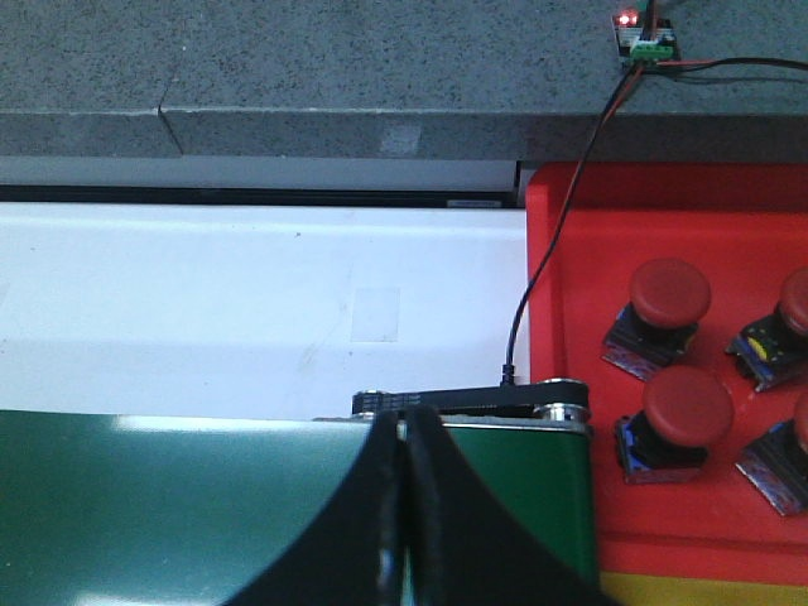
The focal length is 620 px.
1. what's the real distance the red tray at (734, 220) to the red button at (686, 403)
Looks like 7.6 inches.
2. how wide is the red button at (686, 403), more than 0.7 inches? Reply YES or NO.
YES
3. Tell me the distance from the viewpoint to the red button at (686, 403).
It's about 10.8 inches away.
